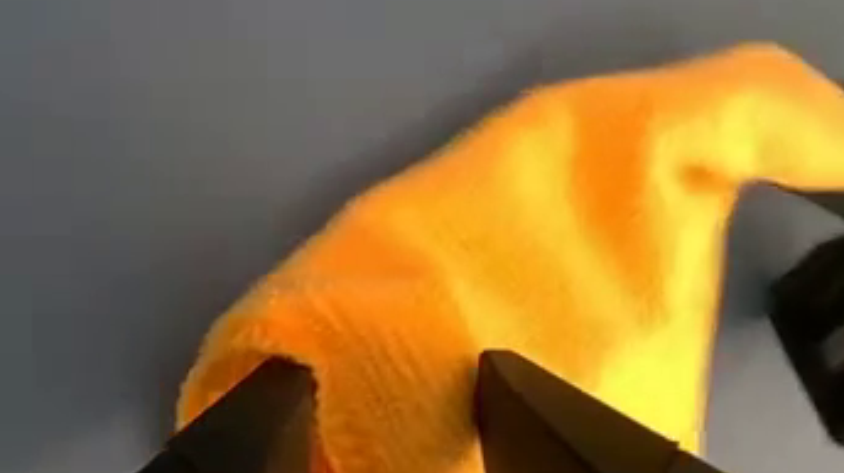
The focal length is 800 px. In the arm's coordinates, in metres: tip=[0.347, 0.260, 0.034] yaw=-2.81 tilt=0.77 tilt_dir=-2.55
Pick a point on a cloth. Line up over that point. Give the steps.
Cloth: at (533, 246)
Where the gripper would land: (390, 384)
Offset right in the picture ≈ 0.041 m
Offset up in the picture ≈ 0.014 m
Picture right, in the arm's axes = (cos(yaw), sin(yaw)) = (cos(-2.81), sin(-2.81)) = (-0.946, -0.326)
Picture up, in the arm's axes = (-sin(yaw), cos(yaw)) = (0.326, -0.946)
Move = offset right × picture right + offset up × picture up = 0.041 × (-0.946, -0.326) + 0.014 × (0.326, -0.946) = (-0.034, -0.027) m
New position = tip + move = (0.347, 0.260) + (-0.034, -0.027) = (0.313, 0.233) m
Distance to move = √((-0.034)² + (-0.027)²) = 0.043 m
Lined up before the move (within 0.02 m)? 0.043 ≥ 0.02, so no
